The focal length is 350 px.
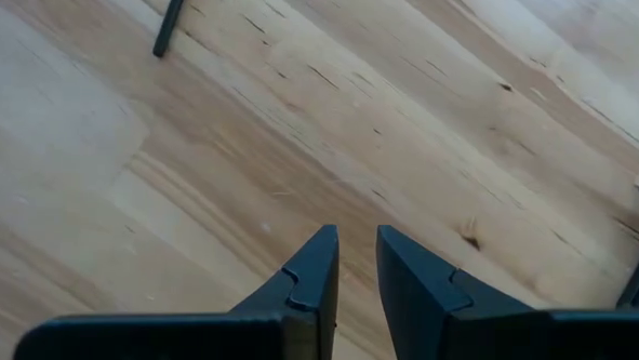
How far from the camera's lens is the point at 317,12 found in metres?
0.19

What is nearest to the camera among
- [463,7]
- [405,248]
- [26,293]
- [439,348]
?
[439,348]

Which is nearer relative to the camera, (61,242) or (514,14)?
(61,242)

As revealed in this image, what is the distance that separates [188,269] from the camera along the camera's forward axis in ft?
0.56

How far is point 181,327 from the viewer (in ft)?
0.11

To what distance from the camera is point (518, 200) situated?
7.52 inches

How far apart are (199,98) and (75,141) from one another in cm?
6.1

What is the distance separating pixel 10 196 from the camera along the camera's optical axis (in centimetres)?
16.5

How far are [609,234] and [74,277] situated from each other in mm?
283

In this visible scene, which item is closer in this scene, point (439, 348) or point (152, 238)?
point (439, 348)

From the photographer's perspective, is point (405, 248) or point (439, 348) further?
point (405, 248)

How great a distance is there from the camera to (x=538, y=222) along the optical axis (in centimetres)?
19.2

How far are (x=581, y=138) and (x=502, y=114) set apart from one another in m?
0.05

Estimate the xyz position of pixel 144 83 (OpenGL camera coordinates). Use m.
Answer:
(-0.087, 0.048, -0.175)

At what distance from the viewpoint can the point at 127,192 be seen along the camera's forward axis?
0.17m

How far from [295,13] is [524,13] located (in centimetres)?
13.4

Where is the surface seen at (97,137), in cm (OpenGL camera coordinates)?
(-10.7, 2.0, -17.1)

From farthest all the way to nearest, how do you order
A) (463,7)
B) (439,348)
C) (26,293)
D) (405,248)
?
(463,7) > (26,293) > (405,248) > (439,348)

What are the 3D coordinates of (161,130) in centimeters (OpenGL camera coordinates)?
(-7.8, 2.4, -17.4)

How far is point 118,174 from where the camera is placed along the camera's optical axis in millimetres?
170

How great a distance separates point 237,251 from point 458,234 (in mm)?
116

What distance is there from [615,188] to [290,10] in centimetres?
21.1

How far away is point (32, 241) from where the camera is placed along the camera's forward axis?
6.47 inches
